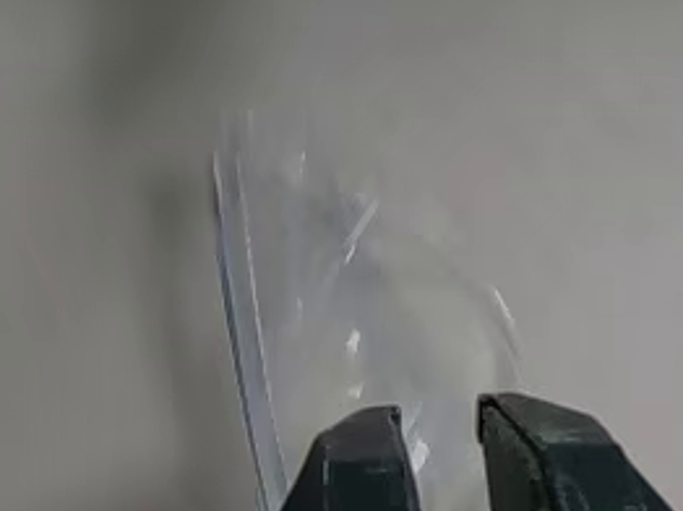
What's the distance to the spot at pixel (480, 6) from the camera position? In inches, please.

~7.8 in.

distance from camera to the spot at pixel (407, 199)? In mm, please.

~175 mm.

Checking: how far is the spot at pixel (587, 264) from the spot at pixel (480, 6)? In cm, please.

~5.9 cm.

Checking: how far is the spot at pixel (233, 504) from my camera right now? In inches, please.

~5.8 in.

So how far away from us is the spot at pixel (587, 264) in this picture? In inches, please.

~6.6 in.

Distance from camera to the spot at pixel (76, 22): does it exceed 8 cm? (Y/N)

Y.

